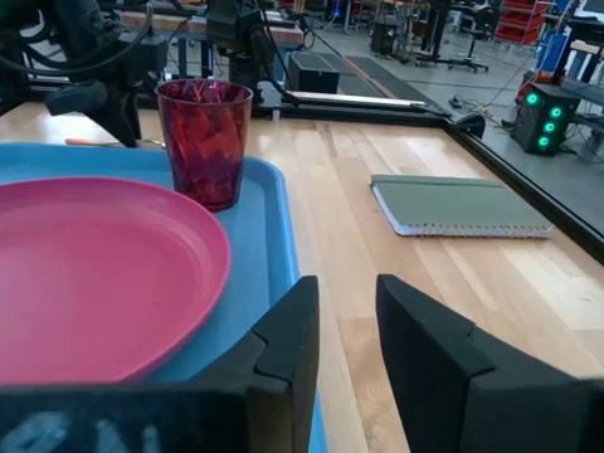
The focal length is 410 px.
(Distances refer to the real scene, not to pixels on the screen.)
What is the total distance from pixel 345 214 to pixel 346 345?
187 mm

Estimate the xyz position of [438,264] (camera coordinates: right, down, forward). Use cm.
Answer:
(12.9, 3.6, 38.0)

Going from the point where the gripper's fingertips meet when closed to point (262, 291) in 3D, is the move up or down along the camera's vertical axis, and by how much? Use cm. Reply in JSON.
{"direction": "down", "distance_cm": 3.2}

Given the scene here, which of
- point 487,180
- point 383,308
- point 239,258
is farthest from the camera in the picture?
point 487,180

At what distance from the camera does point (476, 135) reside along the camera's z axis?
719mm

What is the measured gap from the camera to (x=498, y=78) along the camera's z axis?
464.4 centimetres

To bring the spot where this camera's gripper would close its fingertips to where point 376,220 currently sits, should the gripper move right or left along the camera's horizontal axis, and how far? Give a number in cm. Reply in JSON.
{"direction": "right", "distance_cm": 6.8}

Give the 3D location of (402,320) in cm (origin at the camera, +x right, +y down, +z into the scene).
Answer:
(2.1, 2.0, 8.5)

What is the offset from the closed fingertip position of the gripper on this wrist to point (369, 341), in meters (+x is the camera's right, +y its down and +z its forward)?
(0.035, 0.063, 0.181)

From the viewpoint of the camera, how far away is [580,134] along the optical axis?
139.50 inches

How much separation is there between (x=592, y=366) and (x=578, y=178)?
326.4cm

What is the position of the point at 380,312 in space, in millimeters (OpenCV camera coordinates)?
(20, 22, 102)

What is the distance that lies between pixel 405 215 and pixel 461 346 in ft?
1.251

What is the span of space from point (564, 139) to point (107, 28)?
3.678 m

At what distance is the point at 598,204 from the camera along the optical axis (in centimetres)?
256.9

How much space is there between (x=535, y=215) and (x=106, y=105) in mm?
489

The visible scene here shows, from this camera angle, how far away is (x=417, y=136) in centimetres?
70.5

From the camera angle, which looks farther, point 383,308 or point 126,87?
point 126,87

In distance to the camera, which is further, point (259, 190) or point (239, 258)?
point (259, 190)

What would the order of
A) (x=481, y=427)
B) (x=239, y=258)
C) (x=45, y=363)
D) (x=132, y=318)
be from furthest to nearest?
(x=239, y=258) > (x=132, y=318) > (x=45, y=363) > (x=481, y=427)

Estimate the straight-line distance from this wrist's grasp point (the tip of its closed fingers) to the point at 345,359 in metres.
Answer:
0.180

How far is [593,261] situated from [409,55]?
16.952ft

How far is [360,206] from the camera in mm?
461

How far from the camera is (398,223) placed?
422mm

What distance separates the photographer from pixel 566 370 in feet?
0.919

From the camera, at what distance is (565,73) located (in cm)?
346.3

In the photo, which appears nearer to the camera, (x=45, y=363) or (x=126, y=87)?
(x=45, y=363)
